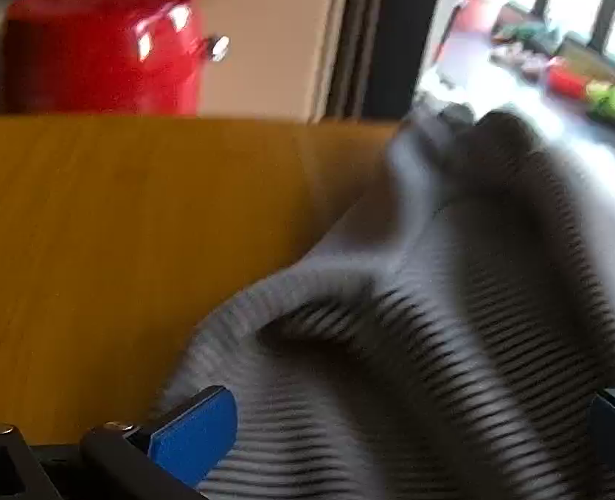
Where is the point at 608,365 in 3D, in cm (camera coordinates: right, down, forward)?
(9.6, 3.8, 15.8)

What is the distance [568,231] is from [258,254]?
0.139m

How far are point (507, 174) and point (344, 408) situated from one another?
0.133 metres

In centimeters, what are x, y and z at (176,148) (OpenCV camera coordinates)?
(-8.3, -6.2, 33.5)

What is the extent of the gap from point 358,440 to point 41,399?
0.376 ft

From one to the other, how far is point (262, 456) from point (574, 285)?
0.404 feet

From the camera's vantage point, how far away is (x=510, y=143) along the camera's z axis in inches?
9.75

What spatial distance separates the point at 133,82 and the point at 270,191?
32.1cm

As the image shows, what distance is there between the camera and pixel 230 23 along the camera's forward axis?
0.758 m

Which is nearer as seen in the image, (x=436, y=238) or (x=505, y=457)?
(x=505, y=457)

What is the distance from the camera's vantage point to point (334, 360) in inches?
7.61

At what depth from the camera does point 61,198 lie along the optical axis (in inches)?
11.01

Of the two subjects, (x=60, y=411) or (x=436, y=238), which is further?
(x=436, y=238)

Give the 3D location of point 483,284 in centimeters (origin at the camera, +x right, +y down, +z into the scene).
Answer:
(6.6, 1.3, 20.3)

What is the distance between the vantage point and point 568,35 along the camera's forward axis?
2.793m

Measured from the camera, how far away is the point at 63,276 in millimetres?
233

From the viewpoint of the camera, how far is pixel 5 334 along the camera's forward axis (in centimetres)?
20.2

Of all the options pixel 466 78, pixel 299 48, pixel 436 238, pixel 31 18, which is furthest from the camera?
pixel 466 78

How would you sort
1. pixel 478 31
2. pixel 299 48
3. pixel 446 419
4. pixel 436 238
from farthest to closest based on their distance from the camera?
pixel 478 31
pixel 299 48
pixel 436 238
pixel 446 419

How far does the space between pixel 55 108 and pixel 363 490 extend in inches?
19.96

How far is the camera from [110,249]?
0.252 meters

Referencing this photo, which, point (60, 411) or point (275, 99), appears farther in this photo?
point (275, 99)

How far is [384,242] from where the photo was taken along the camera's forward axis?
0.216 m
